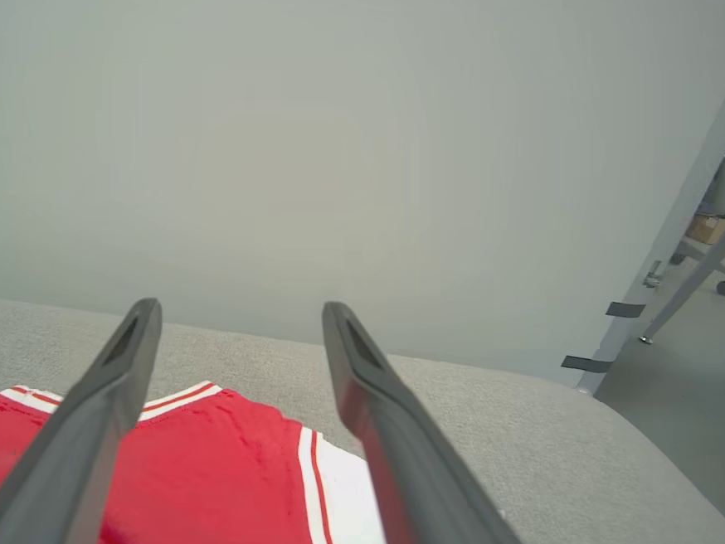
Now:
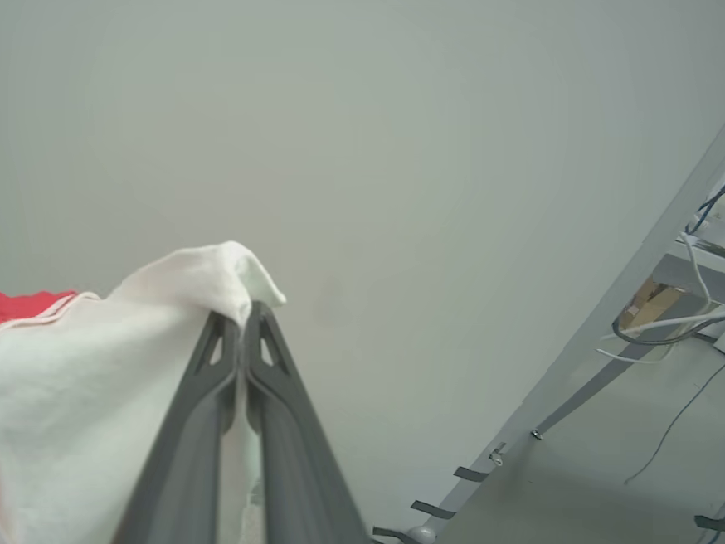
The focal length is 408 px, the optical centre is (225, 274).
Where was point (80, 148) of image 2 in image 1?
[180, 46]
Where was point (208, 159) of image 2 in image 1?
[310, 21]
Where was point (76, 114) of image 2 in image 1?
[173, 12]
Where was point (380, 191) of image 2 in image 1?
[492, 8]
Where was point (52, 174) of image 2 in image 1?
[155, 82]
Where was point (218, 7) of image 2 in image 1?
out of view
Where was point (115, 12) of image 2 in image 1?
out of view
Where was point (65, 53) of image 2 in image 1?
out of view
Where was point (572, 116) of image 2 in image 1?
out of view
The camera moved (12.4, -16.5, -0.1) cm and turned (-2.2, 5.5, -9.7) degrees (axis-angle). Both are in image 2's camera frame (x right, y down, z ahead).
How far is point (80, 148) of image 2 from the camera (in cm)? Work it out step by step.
In image 1: (180, 46)
Lens distortion: small
Without the rotation = (180, 46) rotated by (2.2, -5.5, 9.7) degrees = (181, 15)
Disparity in y = 15 - 148 = -133 px
Pixels from centre = 15 - 274 = -259 px
Depth = (focal length * move down - pixels from centre * move ahead) / disparity = (408 * (-16.5) - (-259) * (-0.1)) / (-133) = (-6732 - 25.9) / (-133) = -6757.9 / (-133) = 50.8 cm
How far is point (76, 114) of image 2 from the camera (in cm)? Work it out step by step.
In image 1: (173, 12)
Lens distortion: small
Without the rotation = (173, 12) rotated by (2.2, -5.5, 9.7) degrees = (179, -23)
Disparity in y = -23 - 114 = -137 px
Pixels from centre = -23 - 274 = -297 px
Depth = (focal length * move down - pixels from centre * move ahead) / disparity = (408 * (-16.5) - (-297) * (-0.1)) / (-137) = (-6732 - 29.7) / (-137) = -6761.7 / (-137) = 49.4 cm
